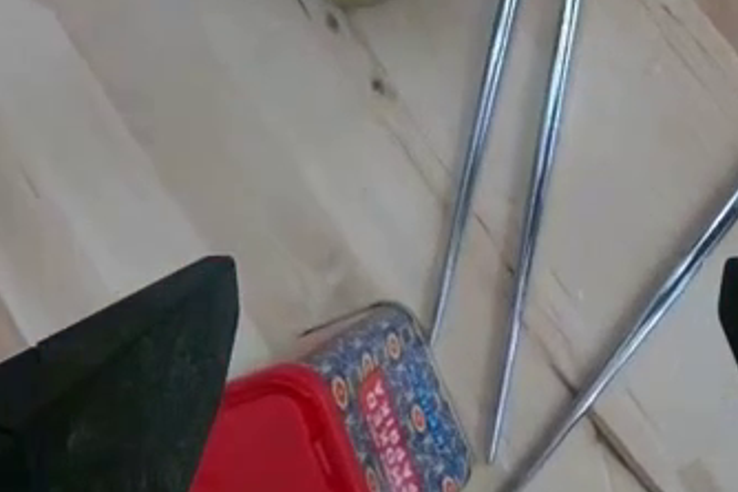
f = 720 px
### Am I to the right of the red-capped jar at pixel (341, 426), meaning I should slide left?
yes

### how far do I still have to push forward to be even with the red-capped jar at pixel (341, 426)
3.4 cm forward.

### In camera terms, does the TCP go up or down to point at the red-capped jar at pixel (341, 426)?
Should be down.

